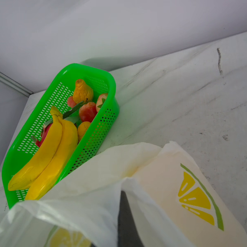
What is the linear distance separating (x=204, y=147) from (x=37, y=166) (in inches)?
13.06

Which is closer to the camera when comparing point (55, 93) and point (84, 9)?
point (84, 9)

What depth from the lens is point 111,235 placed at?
0.064m

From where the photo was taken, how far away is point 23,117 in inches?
25.86

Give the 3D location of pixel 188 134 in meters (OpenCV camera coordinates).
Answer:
(0.130, 0.020, 0.287)

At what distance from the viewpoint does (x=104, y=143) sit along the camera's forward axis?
372 mm

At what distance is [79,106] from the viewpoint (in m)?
0.407

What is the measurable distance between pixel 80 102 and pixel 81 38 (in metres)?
0.177

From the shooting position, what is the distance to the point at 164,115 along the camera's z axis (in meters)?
0.325

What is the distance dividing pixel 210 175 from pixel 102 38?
15.68 inches

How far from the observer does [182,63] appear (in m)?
0.351

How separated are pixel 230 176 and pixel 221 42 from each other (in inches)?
10.60

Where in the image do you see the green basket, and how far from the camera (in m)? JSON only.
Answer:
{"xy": [60, 79], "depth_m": 0.433}

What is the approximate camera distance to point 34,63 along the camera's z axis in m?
0.526

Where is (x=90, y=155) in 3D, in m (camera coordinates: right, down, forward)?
(-0.084, 0.073, 0.340)

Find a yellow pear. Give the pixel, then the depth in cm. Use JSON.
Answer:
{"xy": [83, 91], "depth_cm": 40.0}

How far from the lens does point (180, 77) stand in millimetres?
340

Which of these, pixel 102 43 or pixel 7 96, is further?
pixel 7 96

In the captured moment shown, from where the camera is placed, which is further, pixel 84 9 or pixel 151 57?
pixel 151 57
